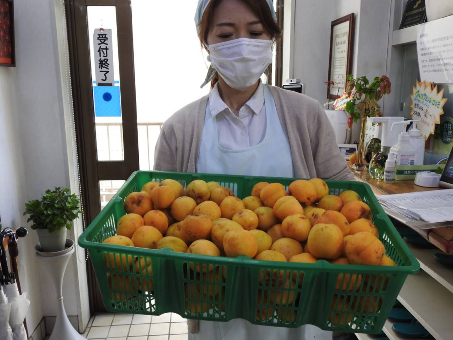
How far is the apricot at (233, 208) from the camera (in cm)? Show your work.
Edges: (221, 216), (241, 200)
Physical span ≈ 6.3 cm
Apparent span = √((241 − 221)² + (216 − 200)²) = 26 px
Focal length ≈ 360 px
Distance = focal length × physical span ÷ apparent span = 360 × 6.3 ÷ 26 = 87.2 cm
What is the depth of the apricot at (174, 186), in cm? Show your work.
Edges: (163, 179), (183, 195)
Physical span ≈ 6.8 cm
Apparent span = √((183 − 163)² + (195 − 179)²) = 26 px
Distance = focal length × physical span ÷ apparent span = 360 × 6.8 ÷ 26 = 94.2 cm
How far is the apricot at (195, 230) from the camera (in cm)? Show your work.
Edges: (181, 227), (212, 227)
Physical span ≈ 6.6 cm
Apparent span = 212 − 181 = 31 px
Distance = focal length × physical span ÷ apparent span = 360 × 6.6 ÷ 31 = 76.6 cm
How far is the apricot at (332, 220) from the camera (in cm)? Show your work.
Edges: (317, 218), (348, 231)
Physical span ≈ 7.2 cm
Apparent span = √((348 − 317)² + (231 − 218)²) = 34 px
Distance = focal length × physical span ÷ apparent span = 360 × 7.2 ÷ 34 = 76.2 cm
